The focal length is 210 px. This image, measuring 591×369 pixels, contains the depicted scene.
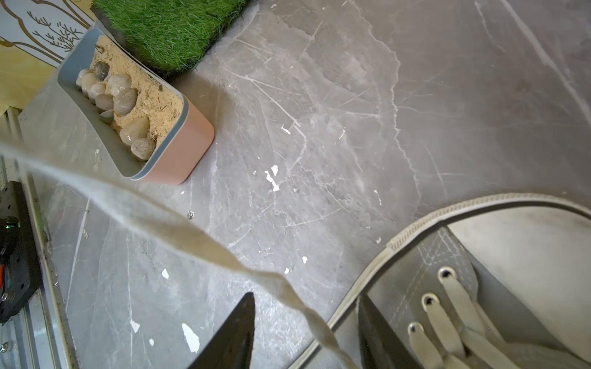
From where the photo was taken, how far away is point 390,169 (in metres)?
0.167

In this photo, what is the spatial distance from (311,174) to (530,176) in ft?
0.498

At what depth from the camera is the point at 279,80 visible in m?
0.225

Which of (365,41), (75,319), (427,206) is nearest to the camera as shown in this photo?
(427,206)

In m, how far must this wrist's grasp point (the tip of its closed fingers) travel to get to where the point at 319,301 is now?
0.075

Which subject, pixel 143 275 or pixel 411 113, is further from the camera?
pixel 143 275

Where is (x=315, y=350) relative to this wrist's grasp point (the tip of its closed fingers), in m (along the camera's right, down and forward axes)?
(0.008, 0.047, 0.036)

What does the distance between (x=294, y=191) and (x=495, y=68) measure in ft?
0.601

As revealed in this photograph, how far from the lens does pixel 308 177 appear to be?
18.8 cm

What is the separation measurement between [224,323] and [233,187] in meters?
0.149

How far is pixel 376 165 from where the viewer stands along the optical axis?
0.172 meters

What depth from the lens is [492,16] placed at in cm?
17.2

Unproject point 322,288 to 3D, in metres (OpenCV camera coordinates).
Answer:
(0.016, 0.075, 0.162)

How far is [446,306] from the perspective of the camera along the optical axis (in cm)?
10.6

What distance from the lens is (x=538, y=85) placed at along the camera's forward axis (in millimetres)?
149

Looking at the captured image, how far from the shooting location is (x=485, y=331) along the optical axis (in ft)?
0.313

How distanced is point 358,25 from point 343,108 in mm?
88

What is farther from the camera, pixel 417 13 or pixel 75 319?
pixel 75 319

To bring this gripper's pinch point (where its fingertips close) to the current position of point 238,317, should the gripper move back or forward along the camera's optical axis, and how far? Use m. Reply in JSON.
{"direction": "back", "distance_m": 0.018}

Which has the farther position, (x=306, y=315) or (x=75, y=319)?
(x=75, y=319)

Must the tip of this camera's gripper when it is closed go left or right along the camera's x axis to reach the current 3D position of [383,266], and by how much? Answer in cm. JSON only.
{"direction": "right", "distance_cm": 5.1}

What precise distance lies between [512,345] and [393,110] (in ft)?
0.504

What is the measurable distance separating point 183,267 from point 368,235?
181mm

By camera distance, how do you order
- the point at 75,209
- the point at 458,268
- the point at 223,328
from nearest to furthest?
the point at 223,328 < the point at 458,268 < the point at 75,209

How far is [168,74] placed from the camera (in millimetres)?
273

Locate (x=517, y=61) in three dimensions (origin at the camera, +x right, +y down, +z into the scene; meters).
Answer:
(0.164, -0.088, 0.158)

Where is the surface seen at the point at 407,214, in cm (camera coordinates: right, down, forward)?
(7.9, 2.0, 15.6)
